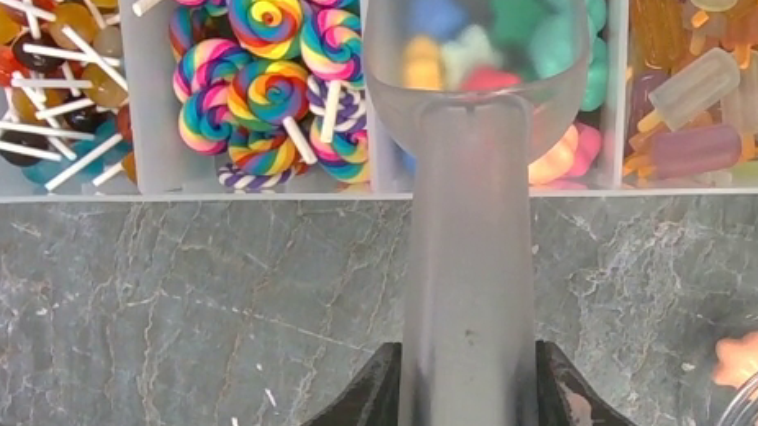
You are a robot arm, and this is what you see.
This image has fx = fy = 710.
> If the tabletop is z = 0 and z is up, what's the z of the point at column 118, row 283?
0.0 inches
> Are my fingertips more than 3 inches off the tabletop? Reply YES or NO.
YES
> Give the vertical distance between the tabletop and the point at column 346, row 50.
1.4 inches
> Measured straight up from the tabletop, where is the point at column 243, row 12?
1.4 inches
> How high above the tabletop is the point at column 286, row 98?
1.3 inches
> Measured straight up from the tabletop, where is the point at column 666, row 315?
0.0 inches
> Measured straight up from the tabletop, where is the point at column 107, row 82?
1.0 inches
